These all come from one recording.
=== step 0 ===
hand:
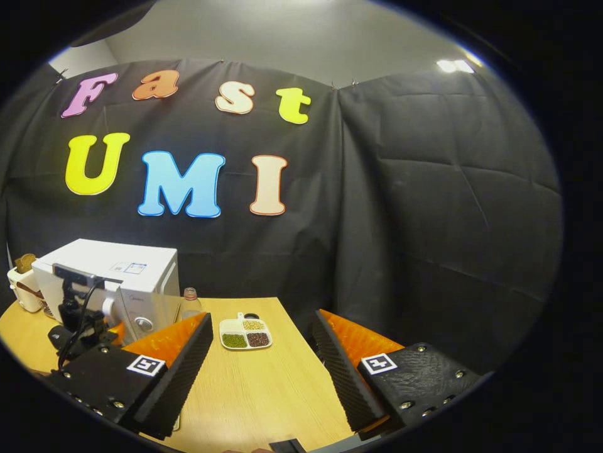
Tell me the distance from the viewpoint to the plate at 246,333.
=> 50.3 centimetres
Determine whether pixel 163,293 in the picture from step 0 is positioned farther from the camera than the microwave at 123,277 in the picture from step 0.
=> yes
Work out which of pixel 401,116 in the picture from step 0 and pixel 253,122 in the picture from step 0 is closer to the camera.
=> pixel 401,116 in the picture from step 0
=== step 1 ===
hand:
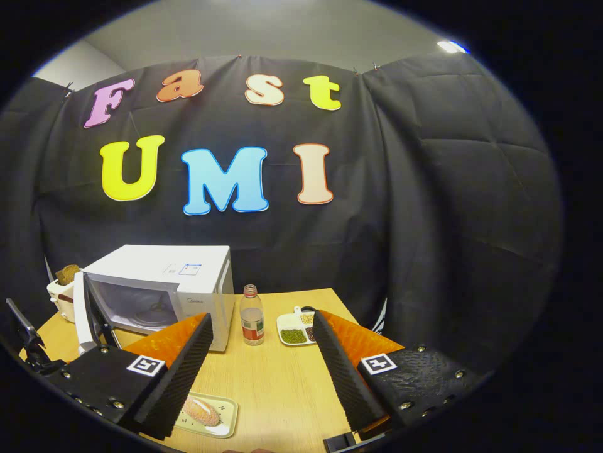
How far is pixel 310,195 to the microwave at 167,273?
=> 60.6 centimetres
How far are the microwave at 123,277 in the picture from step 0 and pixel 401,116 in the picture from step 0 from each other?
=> 109.0 centimetres
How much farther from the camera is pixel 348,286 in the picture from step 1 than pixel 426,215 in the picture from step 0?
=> 32.1 centimetres
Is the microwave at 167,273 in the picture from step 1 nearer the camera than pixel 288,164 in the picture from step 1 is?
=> yes
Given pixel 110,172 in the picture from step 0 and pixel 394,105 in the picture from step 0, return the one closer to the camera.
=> pixel 110,172 in the picture from step 0
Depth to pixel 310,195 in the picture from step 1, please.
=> 79.6 centimetres
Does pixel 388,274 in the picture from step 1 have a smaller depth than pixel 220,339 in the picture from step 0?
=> no
